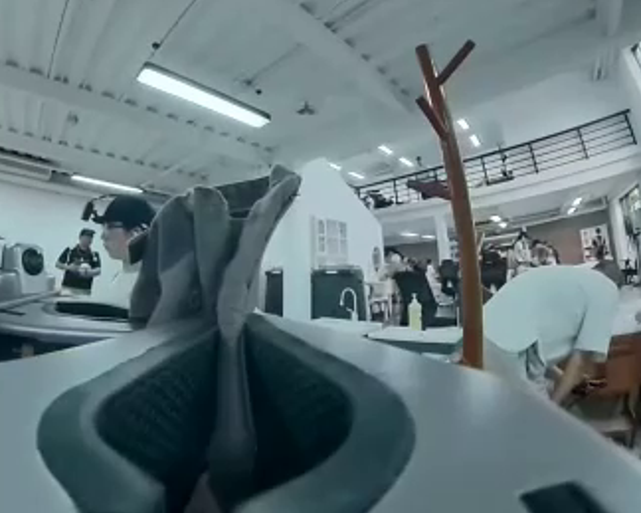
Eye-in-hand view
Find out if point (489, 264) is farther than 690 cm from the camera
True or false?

false

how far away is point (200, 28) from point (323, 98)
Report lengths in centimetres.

141.1

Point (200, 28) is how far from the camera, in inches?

60.5

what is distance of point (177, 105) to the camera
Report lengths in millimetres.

2508

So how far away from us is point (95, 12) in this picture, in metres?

1.142

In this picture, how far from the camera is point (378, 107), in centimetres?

289.6

